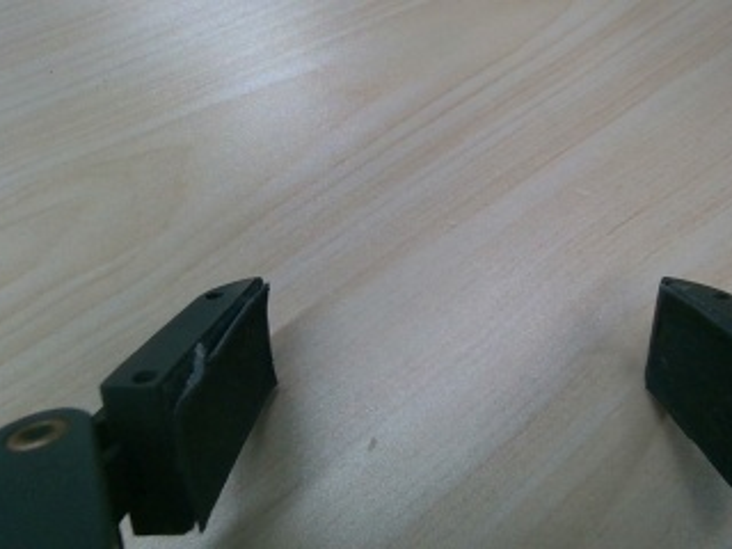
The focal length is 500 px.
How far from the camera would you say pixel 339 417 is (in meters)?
0.106

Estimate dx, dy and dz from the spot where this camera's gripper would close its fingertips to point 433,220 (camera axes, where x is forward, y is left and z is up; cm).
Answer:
(1.3, 0.3, 2.1)

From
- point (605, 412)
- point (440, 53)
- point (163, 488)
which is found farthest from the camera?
point (440, 53)

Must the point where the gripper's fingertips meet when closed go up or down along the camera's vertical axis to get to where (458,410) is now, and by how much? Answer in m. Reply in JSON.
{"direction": "down", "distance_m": 0.021}

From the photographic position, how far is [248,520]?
9.8 cm

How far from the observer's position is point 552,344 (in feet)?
0.357

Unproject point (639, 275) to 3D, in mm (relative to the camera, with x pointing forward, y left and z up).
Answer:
(114, -66, 0)

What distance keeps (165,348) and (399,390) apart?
0.054m

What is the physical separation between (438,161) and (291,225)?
43mm

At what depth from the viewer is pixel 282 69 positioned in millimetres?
155

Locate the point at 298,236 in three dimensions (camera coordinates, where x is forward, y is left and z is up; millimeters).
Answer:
(126, 16, 9)

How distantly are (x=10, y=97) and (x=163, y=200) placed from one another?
66 mm

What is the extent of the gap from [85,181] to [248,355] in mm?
88

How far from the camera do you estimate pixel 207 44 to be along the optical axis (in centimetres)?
16.3

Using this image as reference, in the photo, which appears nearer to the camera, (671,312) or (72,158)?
(671,312)

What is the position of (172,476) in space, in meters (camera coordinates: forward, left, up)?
(0.063, 0.023, -0.025)

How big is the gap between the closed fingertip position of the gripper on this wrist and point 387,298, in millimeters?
16

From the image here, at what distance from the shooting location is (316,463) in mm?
102

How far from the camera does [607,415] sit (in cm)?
10.1

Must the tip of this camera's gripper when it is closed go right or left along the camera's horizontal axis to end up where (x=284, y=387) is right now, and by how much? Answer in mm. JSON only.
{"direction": "left", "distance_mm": 38}

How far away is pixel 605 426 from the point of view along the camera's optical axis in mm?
100

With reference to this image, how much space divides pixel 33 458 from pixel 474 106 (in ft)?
0.427

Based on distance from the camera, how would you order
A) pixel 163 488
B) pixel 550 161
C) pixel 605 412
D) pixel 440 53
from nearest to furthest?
pixel 163 488
pixel 605 412
pixel 550 161
pixel 440 53

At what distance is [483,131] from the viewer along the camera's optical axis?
0.138 meters

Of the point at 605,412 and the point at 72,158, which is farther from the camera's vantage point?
the point at 72,158

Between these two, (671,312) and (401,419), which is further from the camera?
(401,419)

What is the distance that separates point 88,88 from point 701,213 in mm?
178
